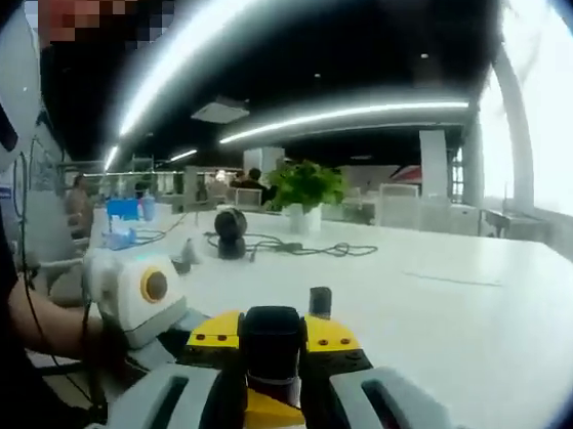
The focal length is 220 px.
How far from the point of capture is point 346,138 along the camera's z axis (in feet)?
14.750

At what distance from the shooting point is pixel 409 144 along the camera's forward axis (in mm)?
3999

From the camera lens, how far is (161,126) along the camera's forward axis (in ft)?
12.714

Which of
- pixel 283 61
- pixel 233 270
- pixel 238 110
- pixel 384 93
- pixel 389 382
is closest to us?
pixel 389 382

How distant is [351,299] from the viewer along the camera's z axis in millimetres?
355

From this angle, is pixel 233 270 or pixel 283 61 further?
pixel 283 61

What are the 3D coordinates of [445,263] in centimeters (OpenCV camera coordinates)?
(43.6, 13.5, 46.8)

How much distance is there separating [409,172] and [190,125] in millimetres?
4881

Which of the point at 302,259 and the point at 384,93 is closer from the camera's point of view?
the point at 302,259

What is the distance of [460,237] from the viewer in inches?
28.27

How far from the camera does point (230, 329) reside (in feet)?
0.282

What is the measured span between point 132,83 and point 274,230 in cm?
318.0

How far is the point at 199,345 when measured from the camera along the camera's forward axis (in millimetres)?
71

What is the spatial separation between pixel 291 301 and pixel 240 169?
4.867m

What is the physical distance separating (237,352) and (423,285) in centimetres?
44.2

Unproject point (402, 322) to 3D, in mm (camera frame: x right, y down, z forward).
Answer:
(176, 163, 266)

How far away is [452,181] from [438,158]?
640 mm

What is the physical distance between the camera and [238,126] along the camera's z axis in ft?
14.429

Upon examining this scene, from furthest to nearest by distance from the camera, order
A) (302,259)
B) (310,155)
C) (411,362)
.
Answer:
(310,155) > (302,259) > (411,362)

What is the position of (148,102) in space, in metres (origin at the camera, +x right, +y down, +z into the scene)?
(-2.385, -1.938, 2.826)

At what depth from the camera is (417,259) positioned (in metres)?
0.531

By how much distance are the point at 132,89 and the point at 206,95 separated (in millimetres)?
1273

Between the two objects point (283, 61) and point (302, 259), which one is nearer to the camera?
point (302, 259)
